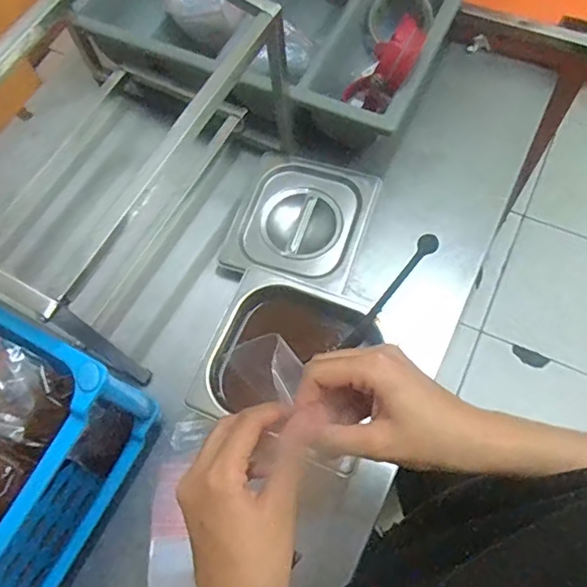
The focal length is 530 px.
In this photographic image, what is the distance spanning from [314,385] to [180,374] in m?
0.377

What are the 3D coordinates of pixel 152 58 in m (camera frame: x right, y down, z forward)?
(-0.200, -0.334, 0.749)

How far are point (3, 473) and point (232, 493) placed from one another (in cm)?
24.2

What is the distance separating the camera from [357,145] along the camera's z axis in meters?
0.681

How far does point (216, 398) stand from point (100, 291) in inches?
10.20

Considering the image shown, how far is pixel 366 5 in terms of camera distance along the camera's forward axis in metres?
0.791

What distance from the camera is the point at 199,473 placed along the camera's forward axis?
0.302 m

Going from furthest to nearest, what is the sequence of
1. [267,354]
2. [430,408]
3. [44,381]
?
[267,354], [44,381], [430,408]

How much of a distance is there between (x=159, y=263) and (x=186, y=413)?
0.679ft

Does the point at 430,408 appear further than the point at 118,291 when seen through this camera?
No

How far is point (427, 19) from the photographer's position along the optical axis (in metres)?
0.777

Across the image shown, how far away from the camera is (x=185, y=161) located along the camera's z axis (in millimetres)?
713

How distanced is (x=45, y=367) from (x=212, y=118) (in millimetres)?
403

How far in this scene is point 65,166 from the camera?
0.806 meters

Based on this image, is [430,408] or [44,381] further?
[44,381]

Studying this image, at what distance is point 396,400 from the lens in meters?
0.320

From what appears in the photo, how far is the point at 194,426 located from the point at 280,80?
43.9 centimetres

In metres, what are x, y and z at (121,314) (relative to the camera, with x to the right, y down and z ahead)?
(-0.224, 0.028, 0.686)

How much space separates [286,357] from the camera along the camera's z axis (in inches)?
13.95

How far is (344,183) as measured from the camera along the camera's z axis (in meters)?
0.683

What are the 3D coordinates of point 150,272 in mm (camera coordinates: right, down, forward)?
(-195, -28, 716)

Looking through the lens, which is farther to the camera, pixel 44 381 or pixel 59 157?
pixel 59 157

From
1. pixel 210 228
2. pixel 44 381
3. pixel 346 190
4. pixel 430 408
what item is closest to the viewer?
pixel 430 408
